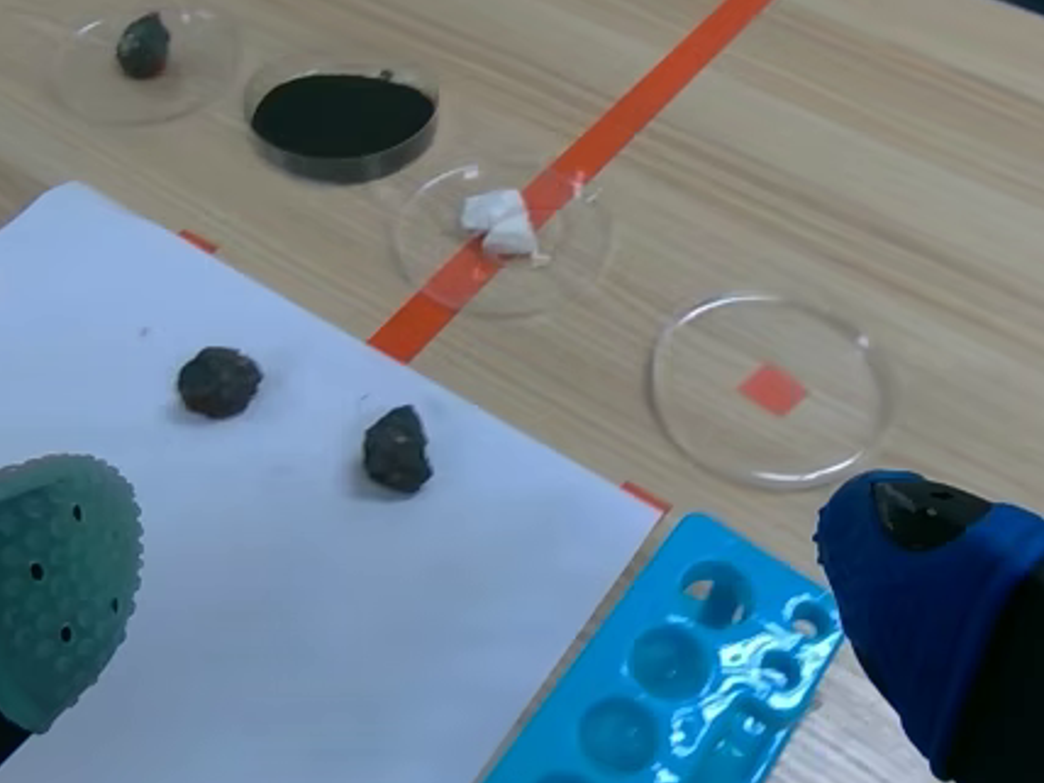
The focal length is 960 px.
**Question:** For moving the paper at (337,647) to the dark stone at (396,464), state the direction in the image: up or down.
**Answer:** up

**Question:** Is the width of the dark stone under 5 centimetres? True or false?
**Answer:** true

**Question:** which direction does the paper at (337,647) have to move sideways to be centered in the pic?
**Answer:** right

